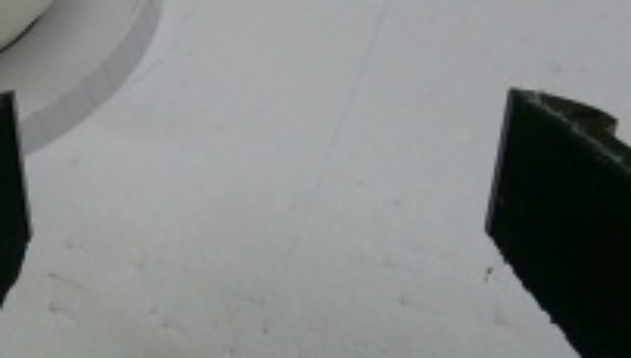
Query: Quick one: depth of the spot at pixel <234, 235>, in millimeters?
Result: 200mm.
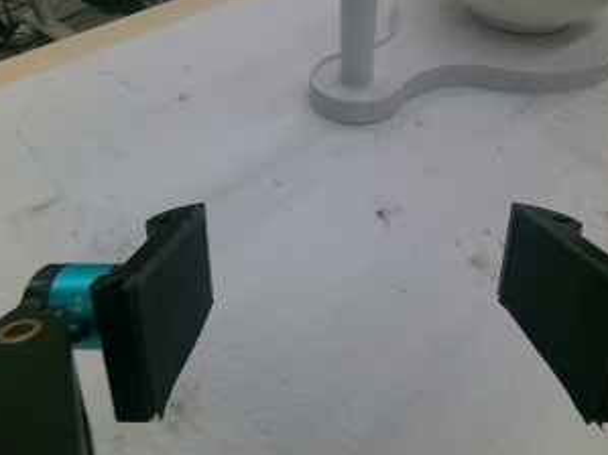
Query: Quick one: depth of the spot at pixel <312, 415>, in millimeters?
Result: 164mm.
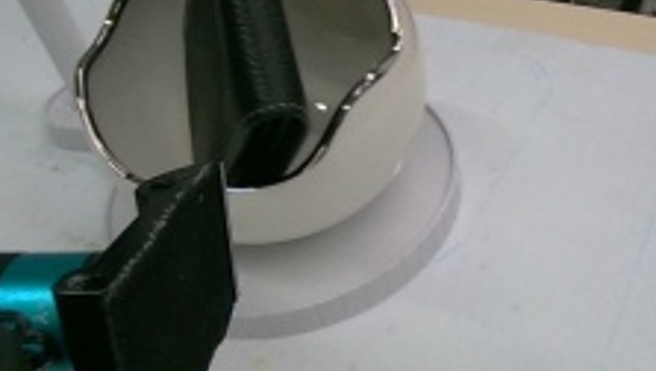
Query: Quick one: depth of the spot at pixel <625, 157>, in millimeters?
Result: 295mm.
